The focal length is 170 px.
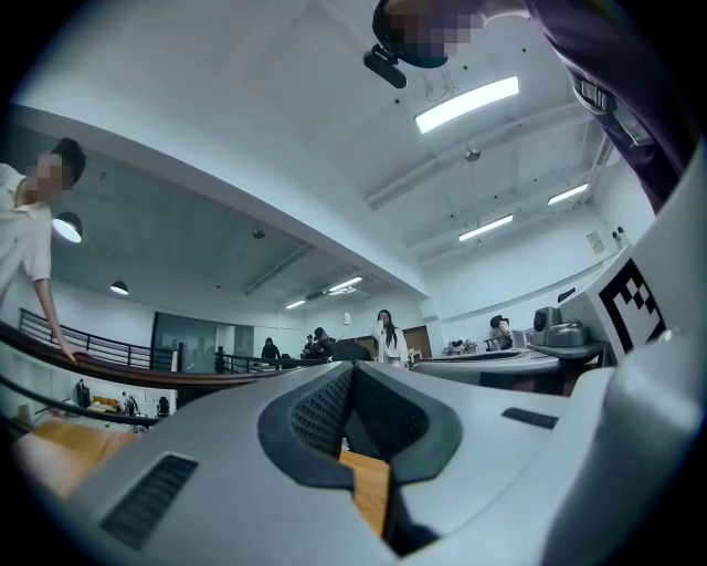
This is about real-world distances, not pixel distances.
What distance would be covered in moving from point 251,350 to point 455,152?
8188 millimetres

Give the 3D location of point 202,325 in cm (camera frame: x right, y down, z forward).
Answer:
(-541.9, 159.8, 466.5)

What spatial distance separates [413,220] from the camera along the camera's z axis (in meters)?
3.702

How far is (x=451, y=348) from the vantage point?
3.296 meters

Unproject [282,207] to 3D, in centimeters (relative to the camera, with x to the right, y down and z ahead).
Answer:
(-64.6, -66.5, 136.4)

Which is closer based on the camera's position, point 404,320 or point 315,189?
point 315,189

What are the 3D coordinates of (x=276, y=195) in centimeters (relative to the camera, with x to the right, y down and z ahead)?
(-70.7, -78.8, 135.0)

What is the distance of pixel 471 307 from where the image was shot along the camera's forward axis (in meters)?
4.209

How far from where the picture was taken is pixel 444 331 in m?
4.564

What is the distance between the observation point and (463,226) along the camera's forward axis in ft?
11.768

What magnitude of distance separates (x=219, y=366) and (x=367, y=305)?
6041mm

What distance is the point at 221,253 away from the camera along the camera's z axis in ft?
11.987

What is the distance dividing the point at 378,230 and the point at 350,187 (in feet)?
3.066

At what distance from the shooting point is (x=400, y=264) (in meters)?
3.439

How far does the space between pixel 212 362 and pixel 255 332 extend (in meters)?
2.011

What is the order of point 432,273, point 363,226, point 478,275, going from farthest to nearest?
point 432,273
point 478,275
point 363,226

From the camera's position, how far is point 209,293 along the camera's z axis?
181.18 inches

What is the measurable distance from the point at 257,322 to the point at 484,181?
313.66 inches

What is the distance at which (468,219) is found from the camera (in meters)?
3.508

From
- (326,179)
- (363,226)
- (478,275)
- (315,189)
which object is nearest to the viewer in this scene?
(315,189)

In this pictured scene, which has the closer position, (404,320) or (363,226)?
(363,226)

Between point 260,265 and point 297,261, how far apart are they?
1.246m

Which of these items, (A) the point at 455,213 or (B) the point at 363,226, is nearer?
(B) the point at 363,226
